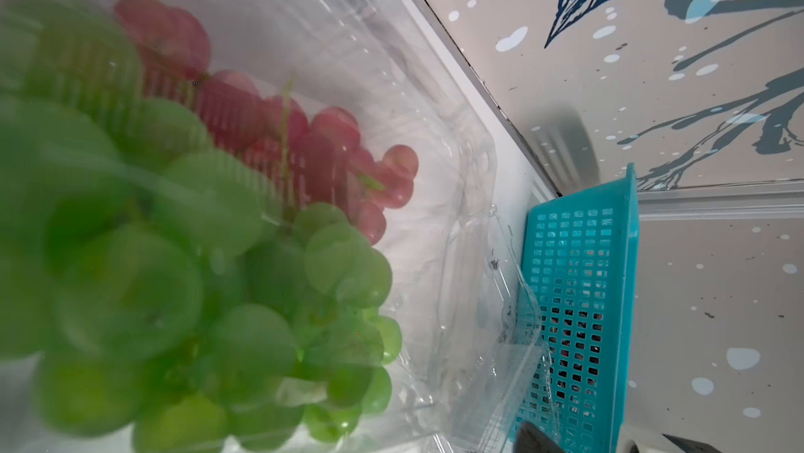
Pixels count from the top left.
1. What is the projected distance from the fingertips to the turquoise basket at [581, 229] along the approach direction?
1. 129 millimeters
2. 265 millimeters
2
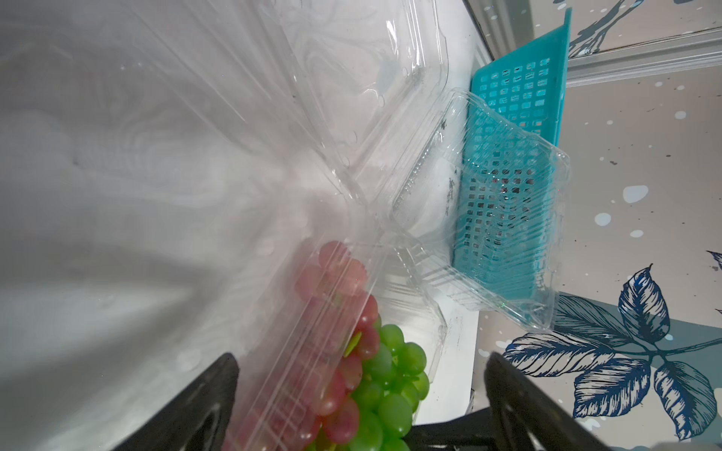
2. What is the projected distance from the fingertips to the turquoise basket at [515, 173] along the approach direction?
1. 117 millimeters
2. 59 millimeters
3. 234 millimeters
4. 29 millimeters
3
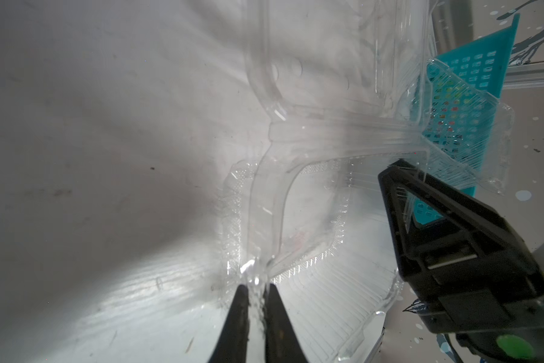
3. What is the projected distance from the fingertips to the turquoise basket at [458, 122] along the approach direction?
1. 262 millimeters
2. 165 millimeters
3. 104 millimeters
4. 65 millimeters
1
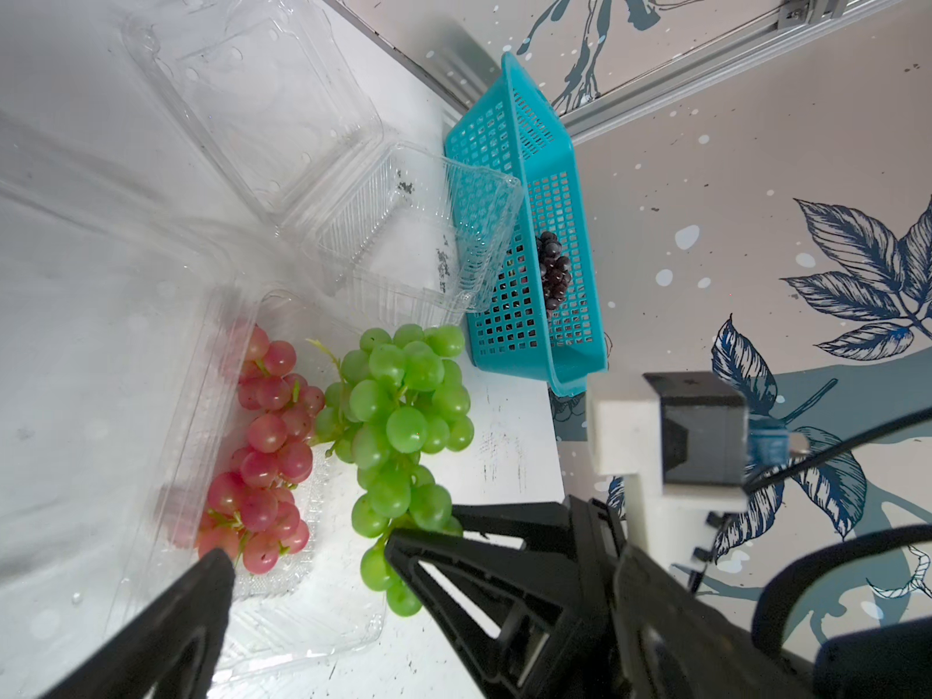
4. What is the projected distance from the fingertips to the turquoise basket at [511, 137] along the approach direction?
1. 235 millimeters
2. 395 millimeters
2
